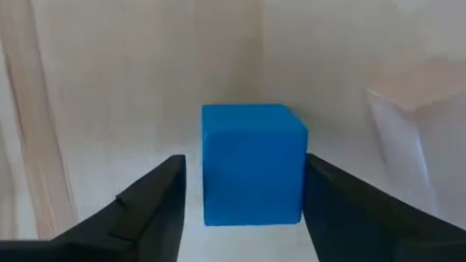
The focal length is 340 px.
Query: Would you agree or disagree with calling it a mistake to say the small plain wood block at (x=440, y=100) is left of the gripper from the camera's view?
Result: agree
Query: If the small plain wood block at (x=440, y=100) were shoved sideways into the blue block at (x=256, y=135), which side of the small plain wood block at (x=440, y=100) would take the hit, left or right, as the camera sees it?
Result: left
